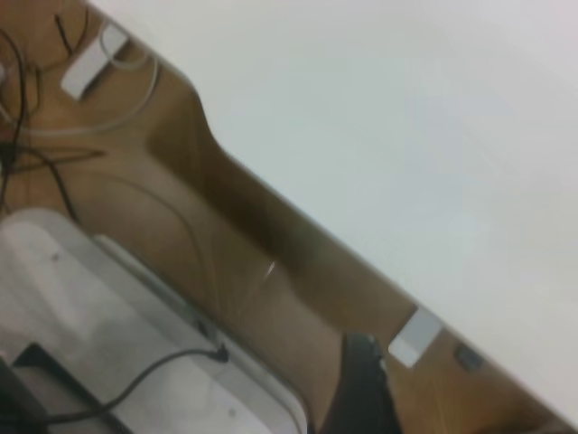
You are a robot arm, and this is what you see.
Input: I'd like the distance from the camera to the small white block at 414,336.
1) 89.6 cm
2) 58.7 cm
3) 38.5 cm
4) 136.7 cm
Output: 3
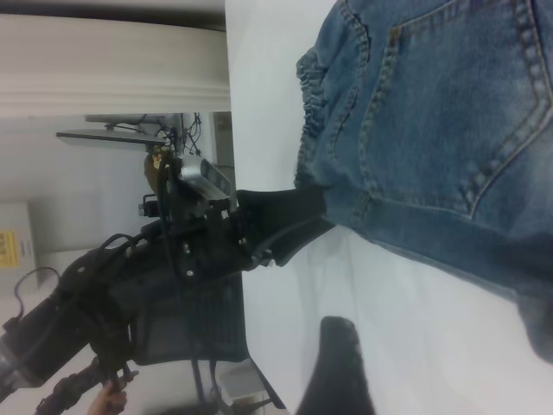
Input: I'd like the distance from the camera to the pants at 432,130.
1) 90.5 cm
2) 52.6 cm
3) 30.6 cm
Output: 3
